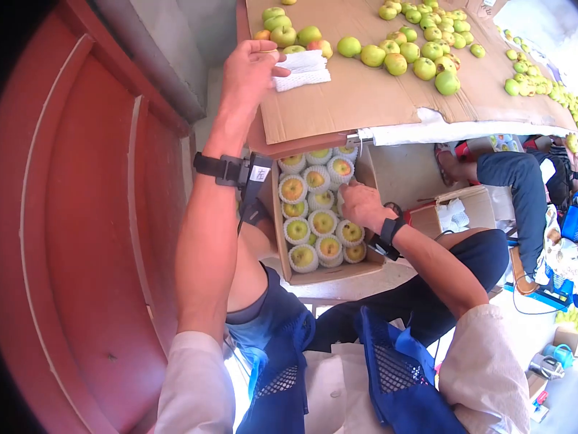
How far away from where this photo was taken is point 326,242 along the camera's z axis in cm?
64.7

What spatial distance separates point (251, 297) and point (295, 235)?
0.308m

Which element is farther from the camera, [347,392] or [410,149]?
[410,149]

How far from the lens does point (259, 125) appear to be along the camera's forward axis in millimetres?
421

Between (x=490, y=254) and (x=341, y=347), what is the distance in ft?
1.124

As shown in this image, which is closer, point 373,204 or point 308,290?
point 373,204

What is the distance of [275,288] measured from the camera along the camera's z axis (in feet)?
1.367

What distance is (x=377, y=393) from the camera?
0.626 feet

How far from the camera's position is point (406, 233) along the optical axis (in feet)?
1.172

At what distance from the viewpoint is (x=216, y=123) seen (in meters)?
0.228

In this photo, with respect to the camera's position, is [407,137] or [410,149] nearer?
[407,137]

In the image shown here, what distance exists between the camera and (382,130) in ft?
1.313

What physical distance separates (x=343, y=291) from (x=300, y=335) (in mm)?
433

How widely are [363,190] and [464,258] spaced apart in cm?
26.0

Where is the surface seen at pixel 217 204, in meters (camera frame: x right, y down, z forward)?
(-0.086, -0.015, 0.255)

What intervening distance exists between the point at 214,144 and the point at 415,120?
43.8 centimetres

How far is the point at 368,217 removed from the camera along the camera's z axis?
40.0 cm

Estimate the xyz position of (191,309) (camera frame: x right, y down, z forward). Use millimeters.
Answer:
(-129, 116, 249)

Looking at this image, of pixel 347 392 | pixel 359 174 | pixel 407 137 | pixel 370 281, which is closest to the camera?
pixel 347 392

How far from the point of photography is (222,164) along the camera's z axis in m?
0.244

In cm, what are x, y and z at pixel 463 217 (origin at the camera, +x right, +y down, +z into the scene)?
(68.2, -0.4, 67.6)

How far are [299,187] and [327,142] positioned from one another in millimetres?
205

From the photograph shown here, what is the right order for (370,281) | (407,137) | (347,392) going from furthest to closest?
(370,281) → (407,137) → (347,392)
